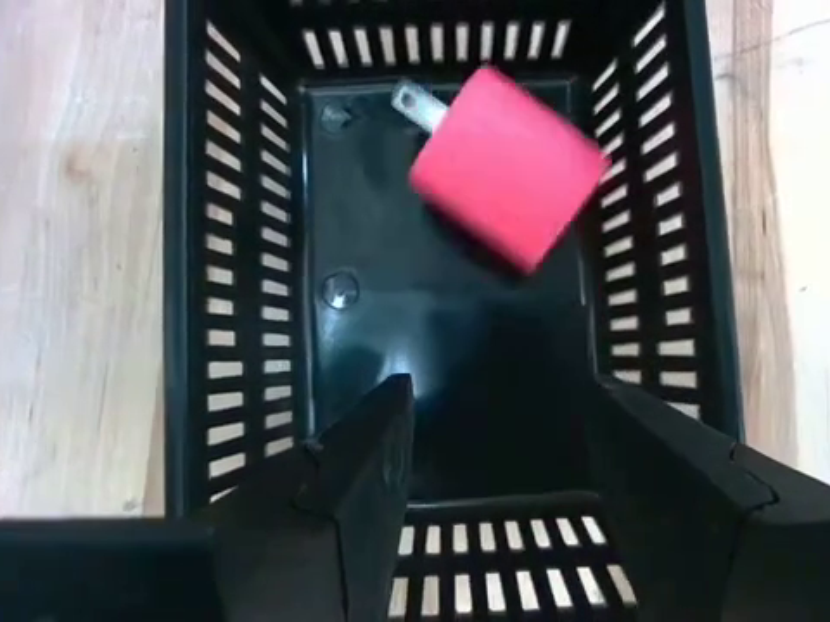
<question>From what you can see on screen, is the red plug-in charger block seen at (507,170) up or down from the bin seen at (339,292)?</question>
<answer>up</answer>
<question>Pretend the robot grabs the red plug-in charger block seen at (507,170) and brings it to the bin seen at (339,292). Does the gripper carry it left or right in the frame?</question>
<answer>left</answer>
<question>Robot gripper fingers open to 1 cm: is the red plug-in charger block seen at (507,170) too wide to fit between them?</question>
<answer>Yes</answer>
